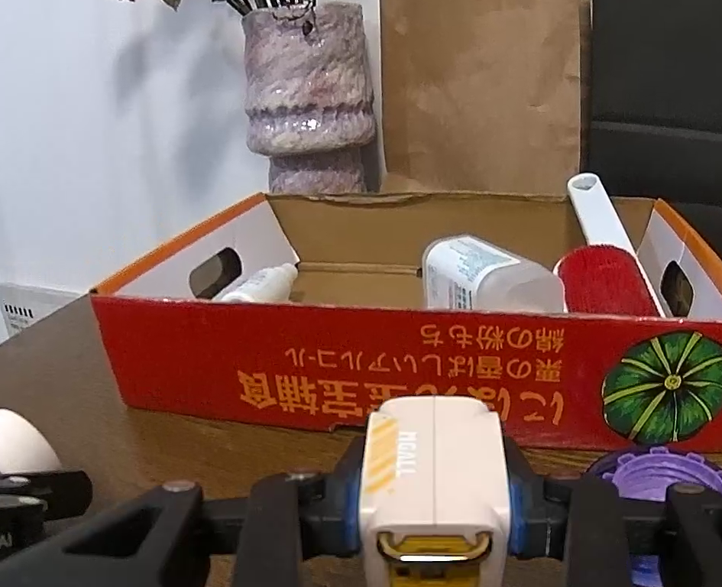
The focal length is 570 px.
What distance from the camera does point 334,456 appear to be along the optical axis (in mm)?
255

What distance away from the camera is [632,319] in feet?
0.678

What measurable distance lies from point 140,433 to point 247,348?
0.281 ft

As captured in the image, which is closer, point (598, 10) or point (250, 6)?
point (598, 10)

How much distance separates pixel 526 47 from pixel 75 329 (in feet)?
1.502

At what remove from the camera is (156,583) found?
0.061 metres

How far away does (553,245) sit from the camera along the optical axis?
0.428 meters

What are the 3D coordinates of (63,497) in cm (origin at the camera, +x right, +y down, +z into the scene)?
(-11.3, 7.3, 18.1)

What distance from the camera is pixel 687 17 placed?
1.184ft

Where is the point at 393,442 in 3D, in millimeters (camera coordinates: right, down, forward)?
(7, 32, 120)

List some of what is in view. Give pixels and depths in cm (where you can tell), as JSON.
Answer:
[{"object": "white tape measure", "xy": [433, 475], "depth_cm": 10.9}, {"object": "clear plastic bottle", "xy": [487, 276]}, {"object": "purple toothed lid", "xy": [662, 475]}, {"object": "small dropper bottle", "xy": [261, 287]}, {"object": "red brush", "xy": [605, 280], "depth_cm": 29.1}]

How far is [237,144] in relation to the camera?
71.2 cm

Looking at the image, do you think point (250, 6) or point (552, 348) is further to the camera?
point (250, 6)

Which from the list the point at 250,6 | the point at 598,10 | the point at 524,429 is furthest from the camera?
the point at 250,6

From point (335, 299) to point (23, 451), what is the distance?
10.89 inches

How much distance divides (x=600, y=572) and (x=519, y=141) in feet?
1.550

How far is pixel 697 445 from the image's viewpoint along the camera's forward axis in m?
0.221

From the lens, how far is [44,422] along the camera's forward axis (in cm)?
30.1
